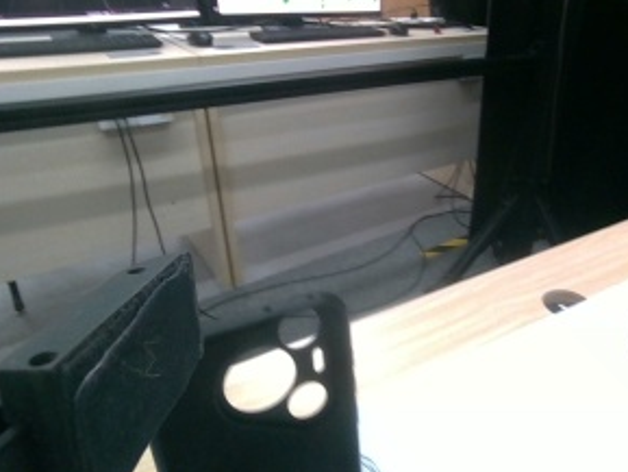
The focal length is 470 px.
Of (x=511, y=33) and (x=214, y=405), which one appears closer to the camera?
(x=214, y=405)

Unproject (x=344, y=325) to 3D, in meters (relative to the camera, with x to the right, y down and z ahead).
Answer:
(0.012, 0.035, 0.183)

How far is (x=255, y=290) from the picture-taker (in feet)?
5.438

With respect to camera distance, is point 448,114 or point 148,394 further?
point 448,114

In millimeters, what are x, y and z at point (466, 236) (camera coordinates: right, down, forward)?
(631, 0, 1894)

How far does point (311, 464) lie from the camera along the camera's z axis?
0.203 m

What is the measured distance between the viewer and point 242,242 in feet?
6.260

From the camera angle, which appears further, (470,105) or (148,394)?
(470,105)

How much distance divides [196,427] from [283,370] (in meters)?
0.227

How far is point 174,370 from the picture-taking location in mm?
88

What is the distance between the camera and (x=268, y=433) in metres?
0.190

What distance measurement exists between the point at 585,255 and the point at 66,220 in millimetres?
1222

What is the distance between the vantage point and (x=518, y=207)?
1.503 meters

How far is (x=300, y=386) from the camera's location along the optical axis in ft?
0.644

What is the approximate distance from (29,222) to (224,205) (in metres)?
0.494

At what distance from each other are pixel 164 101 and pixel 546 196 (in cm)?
116.1

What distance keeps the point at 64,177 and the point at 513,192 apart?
1292mm

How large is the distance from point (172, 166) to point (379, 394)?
1143 mm

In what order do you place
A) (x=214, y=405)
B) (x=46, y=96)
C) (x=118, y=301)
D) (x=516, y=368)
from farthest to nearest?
(x=46, y=96), (x=516, y=368), (x=214, y=405), (x=118, y=301)

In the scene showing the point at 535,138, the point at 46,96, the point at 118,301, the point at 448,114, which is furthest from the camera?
the point at 448,114

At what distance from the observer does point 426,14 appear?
1964 mm

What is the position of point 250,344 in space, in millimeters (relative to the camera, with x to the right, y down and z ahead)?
(-22, 39, 174)

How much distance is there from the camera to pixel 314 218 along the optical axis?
2059mm
